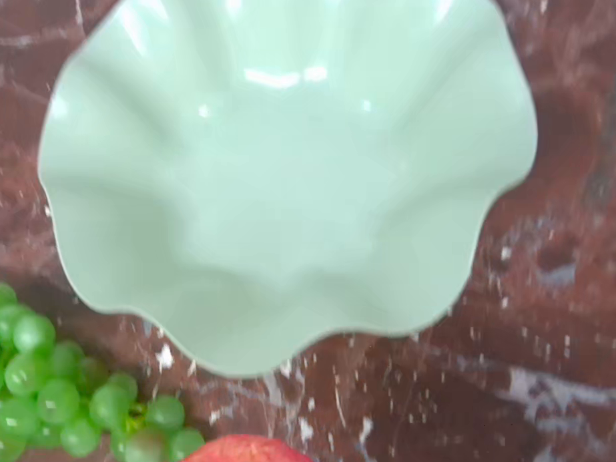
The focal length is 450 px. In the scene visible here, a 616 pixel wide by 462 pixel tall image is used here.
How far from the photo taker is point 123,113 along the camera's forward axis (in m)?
0.249

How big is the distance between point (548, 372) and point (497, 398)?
0.085 ft

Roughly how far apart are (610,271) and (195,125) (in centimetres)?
23.2

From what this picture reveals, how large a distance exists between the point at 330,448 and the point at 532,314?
115 millimetres

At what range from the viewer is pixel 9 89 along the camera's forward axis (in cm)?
32.3

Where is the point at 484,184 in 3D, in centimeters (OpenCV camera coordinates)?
(6.8, -1.6, 19.3)

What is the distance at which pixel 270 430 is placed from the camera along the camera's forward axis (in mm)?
213

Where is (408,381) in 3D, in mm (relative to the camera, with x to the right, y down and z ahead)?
(47, 69, 220)

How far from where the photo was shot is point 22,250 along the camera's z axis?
264 millimetres

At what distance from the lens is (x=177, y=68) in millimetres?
272

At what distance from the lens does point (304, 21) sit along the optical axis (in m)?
0.276

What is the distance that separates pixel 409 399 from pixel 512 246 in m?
0.092

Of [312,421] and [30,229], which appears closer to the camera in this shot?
[312,421]

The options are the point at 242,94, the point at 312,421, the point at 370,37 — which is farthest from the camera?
the point at 242,94

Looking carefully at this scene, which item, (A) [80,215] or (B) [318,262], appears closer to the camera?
(A) [80,215]

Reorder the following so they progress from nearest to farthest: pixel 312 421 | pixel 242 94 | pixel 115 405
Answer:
1. pixel 115 405
2. pixel 312 421
3. pixel 242 94

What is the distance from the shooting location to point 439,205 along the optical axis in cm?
20.9

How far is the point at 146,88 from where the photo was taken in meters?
0.262

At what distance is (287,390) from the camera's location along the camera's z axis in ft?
0.723

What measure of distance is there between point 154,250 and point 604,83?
26.2 centimetres

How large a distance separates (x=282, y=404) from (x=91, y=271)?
0.360ft

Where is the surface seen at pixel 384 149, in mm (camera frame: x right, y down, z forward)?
(39, -41, 264)

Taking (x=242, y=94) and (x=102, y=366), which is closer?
(x=102, y=366)
